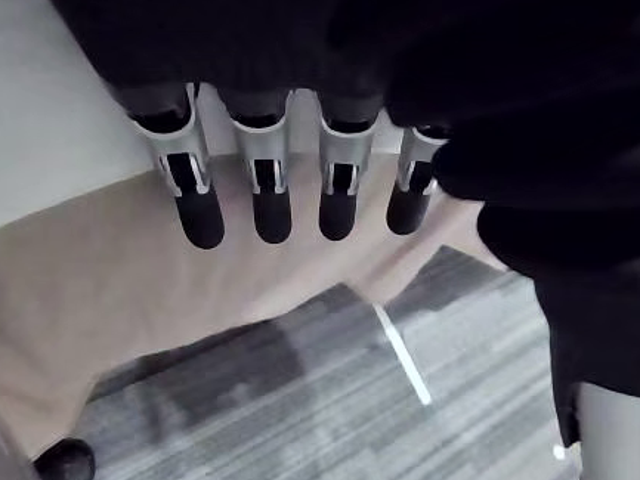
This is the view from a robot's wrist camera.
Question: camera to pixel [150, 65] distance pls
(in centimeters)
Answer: It's about 9.2 cm away.

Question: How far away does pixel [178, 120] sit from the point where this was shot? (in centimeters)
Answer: I'd say 11.9 cm.

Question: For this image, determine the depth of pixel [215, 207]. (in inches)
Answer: That's 6.1 in.

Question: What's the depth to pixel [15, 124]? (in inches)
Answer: Pixel [15, 124] sits about 5.3 in away.

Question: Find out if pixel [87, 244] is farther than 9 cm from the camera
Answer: Yep.

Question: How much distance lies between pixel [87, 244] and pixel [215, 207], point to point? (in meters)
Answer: Estimated: 0.052 m.

